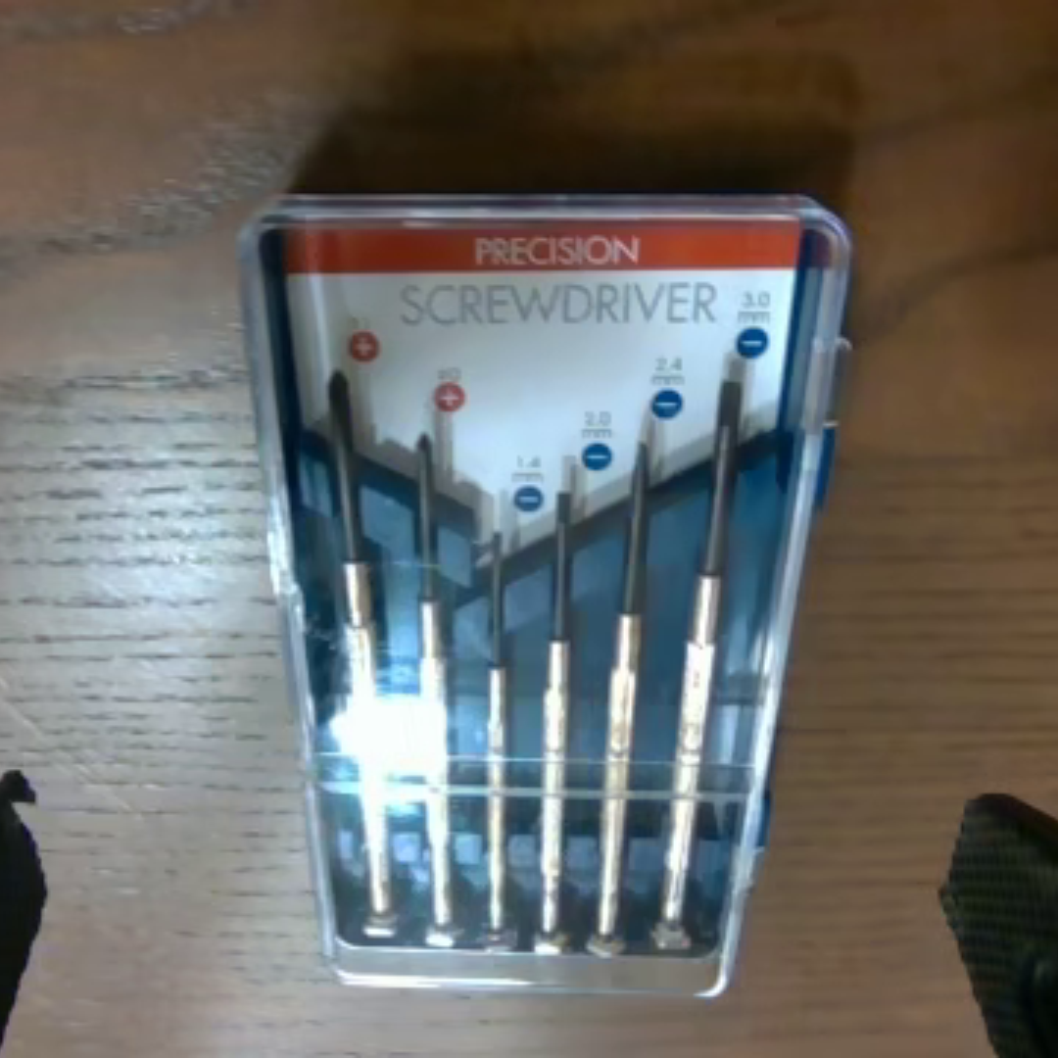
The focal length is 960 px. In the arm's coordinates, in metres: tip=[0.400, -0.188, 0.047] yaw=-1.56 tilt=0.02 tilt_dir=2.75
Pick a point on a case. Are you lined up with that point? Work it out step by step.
Case: at (542, 362)
Where the gripper would land: (488, 612)
Error right in the image ≈ 0.006 m
Error up in the image ≈ 0.037 m
Image right, in the arm's axes = (cos(yaw), sin(yaw)) = (cos(-1.56), sin(-1.56)) = (0.011, -1.000)
Image up, in the arm's axes = (-sin(yaw), cos(yaw)) = (1.000, 0.011)
Move = error right × image right + error up × image up = 0.006 × (0.011, -1.000) + 0.037 × (1.000, 0.011) = (0.037, -0.006) m
Target = tip + move = (0.400, -0.188) + (0.037, -0.006) = (0.437, -0.194) m
Length of the move = √(0.037² + (-0.006)²) = 0.037 m
Lined up (within 0.02 m)? 0.037 ≥ 0.02, so no
